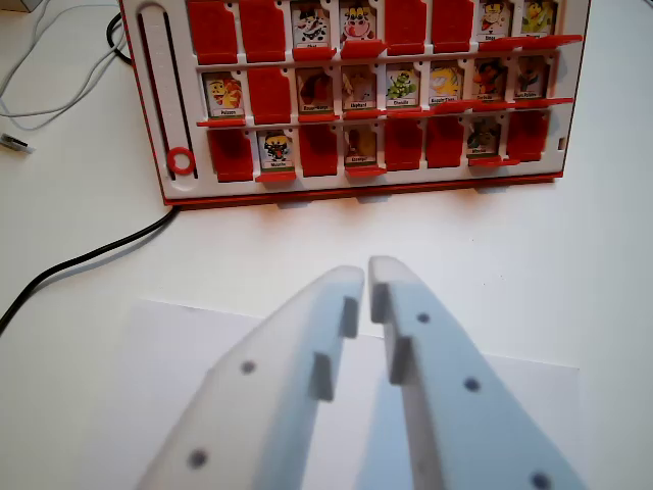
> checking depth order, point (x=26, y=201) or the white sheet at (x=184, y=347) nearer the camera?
white sheet at (x=184, y=347)
